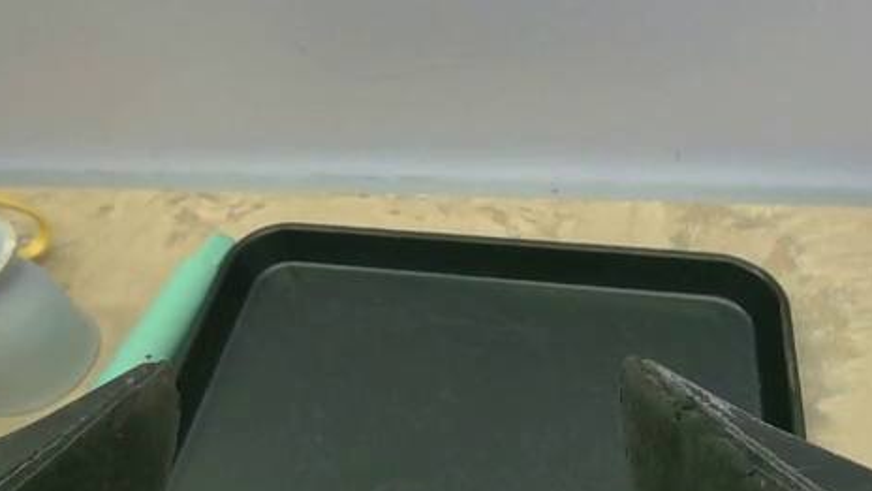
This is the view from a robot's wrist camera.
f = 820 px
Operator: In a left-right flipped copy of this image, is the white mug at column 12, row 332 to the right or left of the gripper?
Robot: Right.
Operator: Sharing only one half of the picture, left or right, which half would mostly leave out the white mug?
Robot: Right.
